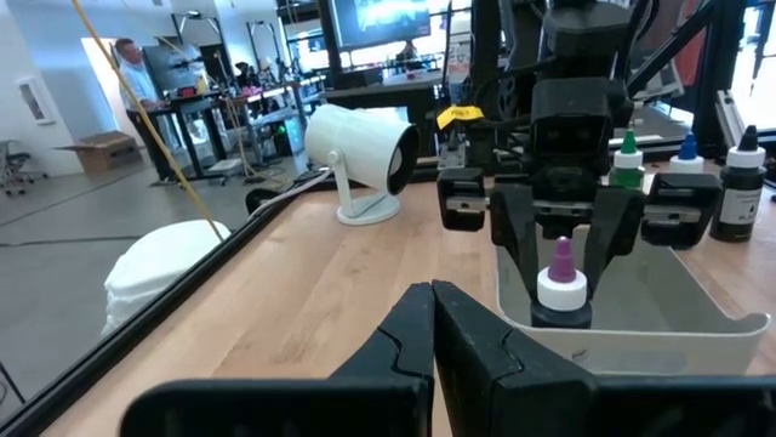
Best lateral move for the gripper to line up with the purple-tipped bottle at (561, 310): right.
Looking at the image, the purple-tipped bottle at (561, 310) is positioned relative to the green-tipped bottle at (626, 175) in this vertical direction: down.
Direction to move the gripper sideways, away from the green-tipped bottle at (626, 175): left.
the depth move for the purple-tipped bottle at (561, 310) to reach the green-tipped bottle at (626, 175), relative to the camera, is farther
